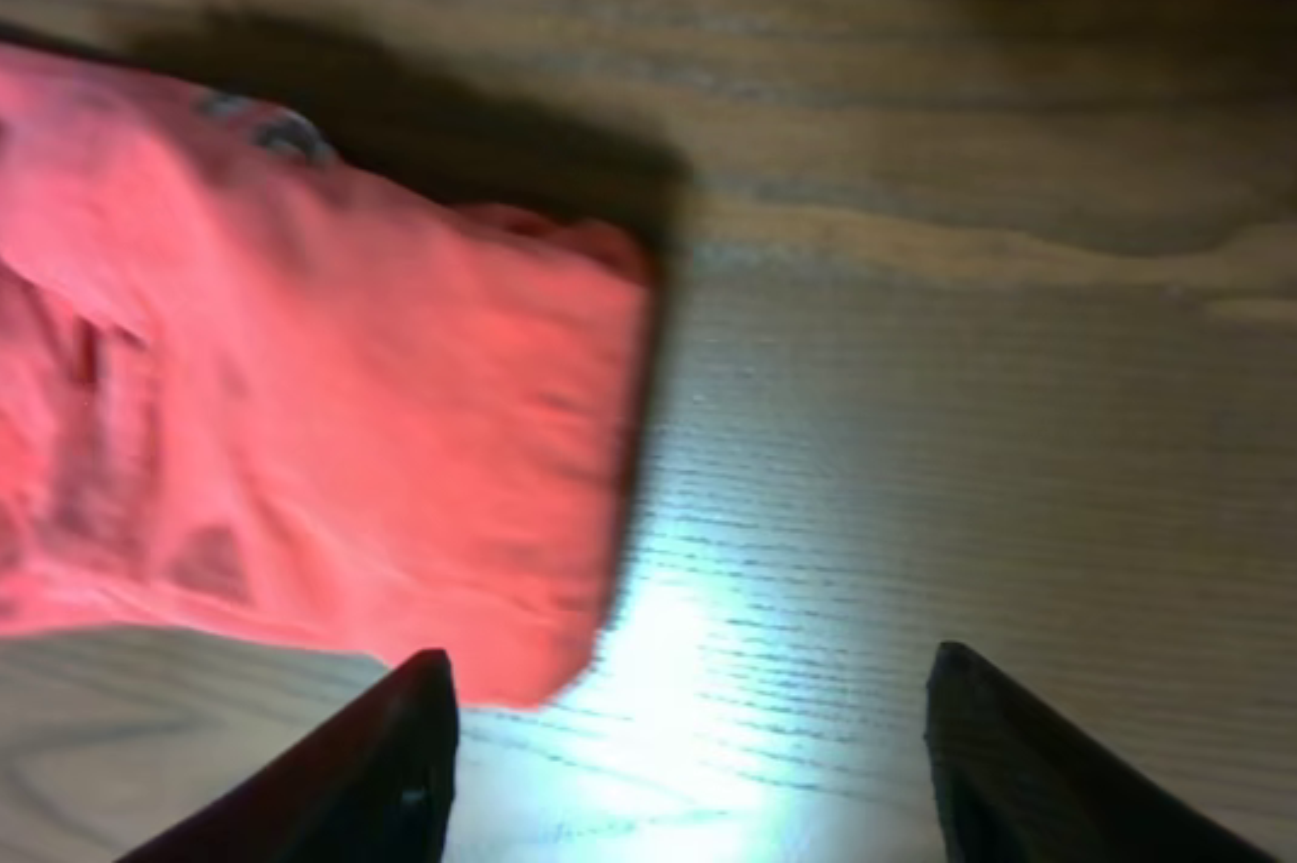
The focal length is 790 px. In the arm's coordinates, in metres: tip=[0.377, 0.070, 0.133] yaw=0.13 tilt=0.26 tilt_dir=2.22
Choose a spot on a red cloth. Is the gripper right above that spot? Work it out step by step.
Red cloth: pixel (275, 369)
Where the gripper would land: (752, 445)
Gap right in the image ≈ -0.122 m
Gap up in the image ≈ 0.025 m
Image right, in the arm's axes = (cos(yaw), sin(yaw)) = (cos(0.13), sin(0.13)) = (0.992, 0.130)
Image up, in the arm's axes = (-sin(yaw), cos(yaw)) = (-0.130, 0.992)
Move = gap right · image right + gap up · image up = -0.122 · (0.992, 0.130) + 0.025 · (-0.130, 0.992) = (-0.124, 0.009) m
New position = tip + move = (0.377, 0.070) + (-0.124, 0.009) = (0.253, 0.079) m
Distance to move = √((-0.124)² + 0.009²) = 0.124 m
Lined up (within 0.02 m)? 0.124 ≥ 0.02, so no
